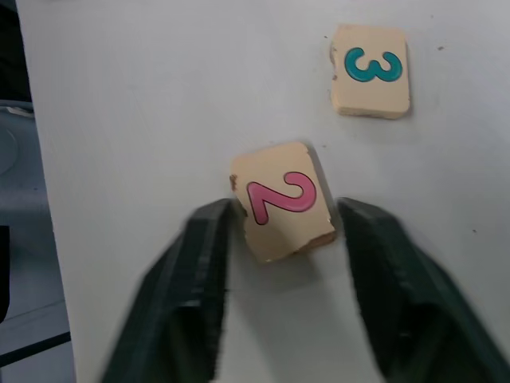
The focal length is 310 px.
1. Test: the small wooden tile at (273, 179) width greater than 1 centimeter? True or false?
true
2. So how far away from us is the small wooden tile at (273, 179) in this picture? Give it in centimeters. Number only.
10.2
